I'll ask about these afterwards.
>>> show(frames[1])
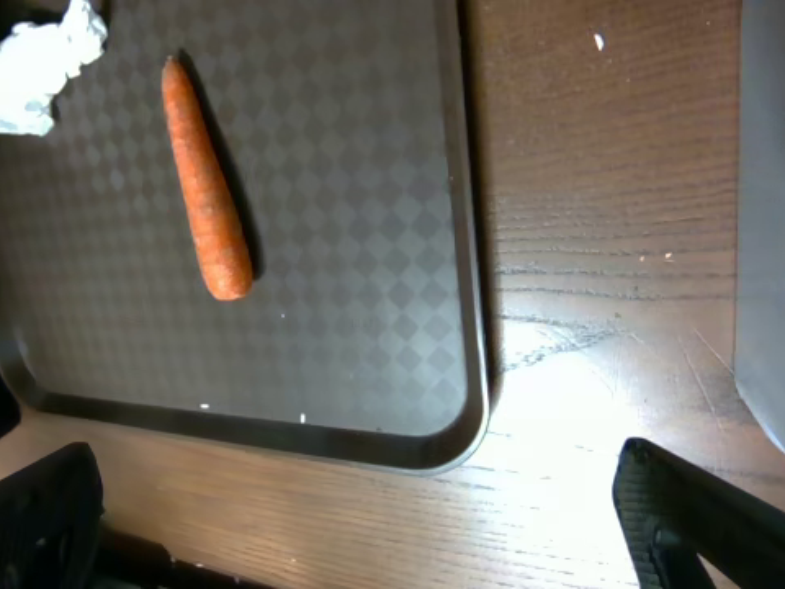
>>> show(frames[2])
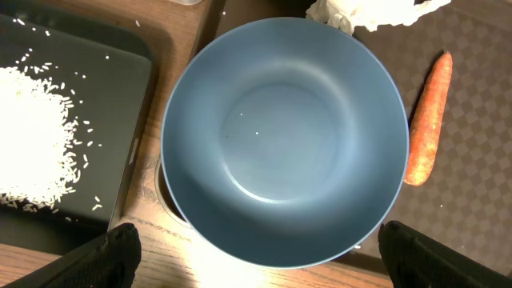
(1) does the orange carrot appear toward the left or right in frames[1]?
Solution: Left
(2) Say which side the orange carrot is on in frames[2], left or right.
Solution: Right
